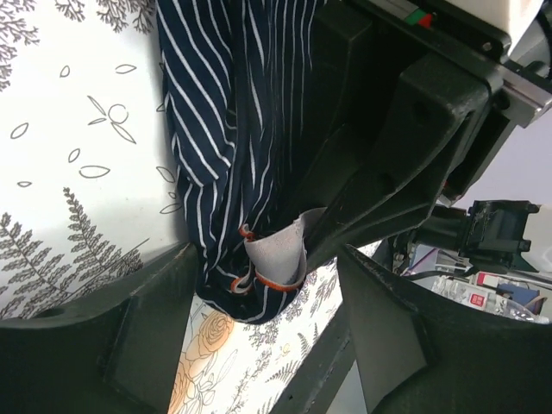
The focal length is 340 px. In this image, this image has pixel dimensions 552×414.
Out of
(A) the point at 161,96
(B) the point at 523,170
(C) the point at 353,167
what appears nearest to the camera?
(A) the point at 161,96

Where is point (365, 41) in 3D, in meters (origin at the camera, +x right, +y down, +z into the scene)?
(0.032, -0.056, 0.113)

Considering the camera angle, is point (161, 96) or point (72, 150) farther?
point (161, 96)

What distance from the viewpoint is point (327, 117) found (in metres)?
0.137

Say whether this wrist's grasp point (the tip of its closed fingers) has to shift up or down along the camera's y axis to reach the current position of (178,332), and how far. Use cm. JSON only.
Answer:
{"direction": "down", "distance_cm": 2.6}

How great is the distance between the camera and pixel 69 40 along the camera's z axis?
9.7cm

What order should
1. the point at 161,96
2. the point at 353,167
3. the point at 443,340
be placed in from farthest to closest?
the point at 353,167 → the point at 161,96 → the point at 443,340

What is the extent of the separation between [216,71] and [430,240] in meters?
0.428

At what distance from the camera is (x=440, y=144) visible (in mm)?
102

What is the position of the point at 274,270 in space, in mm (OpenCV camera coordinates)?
(2, 24, 134)

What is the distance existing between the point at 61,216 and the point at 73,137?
25 mm

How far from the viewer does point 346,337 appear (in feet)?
1.180

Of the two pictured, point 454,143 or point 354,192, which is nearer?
point 454,143

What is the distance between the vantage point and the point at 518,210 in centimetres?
39.5

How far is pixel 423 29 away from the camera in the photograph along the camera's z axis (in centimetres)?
10.2

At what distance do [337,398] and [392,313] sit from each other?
0.359 meters

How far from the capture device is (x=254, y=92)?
0.451ft

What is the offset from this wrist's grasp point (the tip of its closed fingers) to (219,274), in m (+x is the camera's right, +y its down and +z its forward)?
(-0.020, 0.010, -0.003)

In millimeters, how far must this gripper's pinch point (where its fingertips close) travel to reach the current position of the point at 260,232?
14

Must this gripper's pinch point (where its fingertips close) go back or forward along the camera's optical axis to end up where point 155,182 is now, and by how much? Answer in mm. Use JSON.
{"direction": "back", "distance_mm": 19}

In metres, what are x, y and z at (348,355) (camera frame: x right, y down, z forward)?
(0.089, 0.164, 0.379)

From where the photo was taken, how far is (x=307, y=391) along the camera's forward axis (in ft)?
0.997

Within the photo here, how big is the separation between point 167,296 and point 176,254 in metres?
0.020

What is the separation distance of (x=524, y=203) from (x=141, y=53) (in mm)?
447

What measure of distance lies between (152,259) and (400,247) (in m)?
0.378

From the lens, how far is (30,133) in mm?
94

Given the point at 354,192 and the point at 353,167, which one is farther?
the point at 353,167
